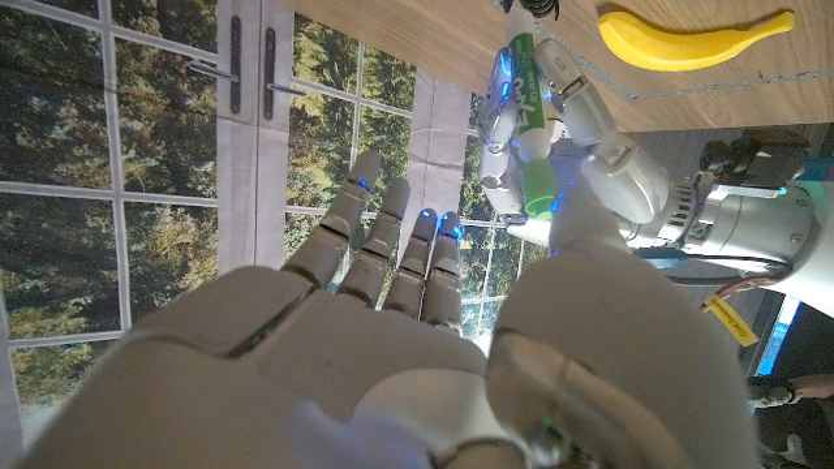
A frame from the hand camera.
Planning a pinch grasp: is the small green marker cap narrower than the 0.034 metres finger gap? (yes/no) Yes
